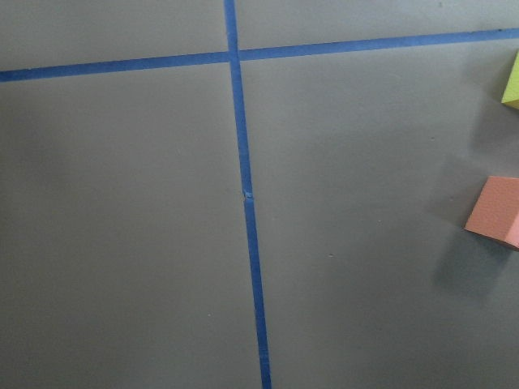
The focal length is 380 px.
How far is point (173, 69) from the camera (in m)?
0.361
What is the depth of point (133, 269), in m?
0.376
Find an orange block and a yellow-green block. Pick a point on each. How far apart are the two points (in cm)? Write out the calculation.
Orange block: pixel (495, 223), depth ~ 35.0 cm
Yellow-green block: pixel (512, 80), depth ~ 37.0 cm
Difference across the image ~ 14.3 cm
Depth difference = 37.0 - 35.0 = 2.0 cm
Distance = sqrt(difference across the image**2 + depth difference**2) = sqrt(14.3**2 + 2.0**2) = 14.4 cm
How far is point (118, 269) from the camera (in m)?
0.375
